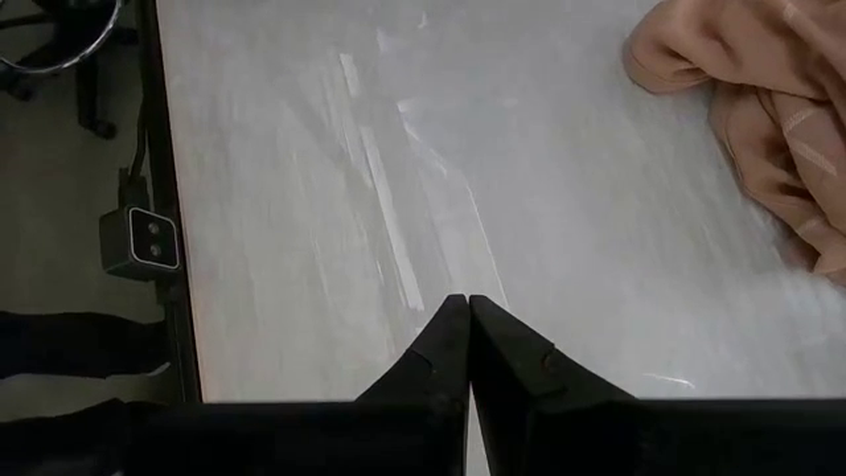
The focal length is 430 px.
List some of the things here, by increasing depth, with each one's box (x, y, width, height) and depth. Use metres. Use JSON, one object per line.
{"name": "brown cloth", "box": [624, 0, 222, 284], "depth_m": 0.282}
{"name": "black power outlet box", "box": [99, 206, 82, 74], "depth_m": 0.303}
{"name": "black office chair", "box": [0, 0, 137, 139], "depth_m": 1.407}

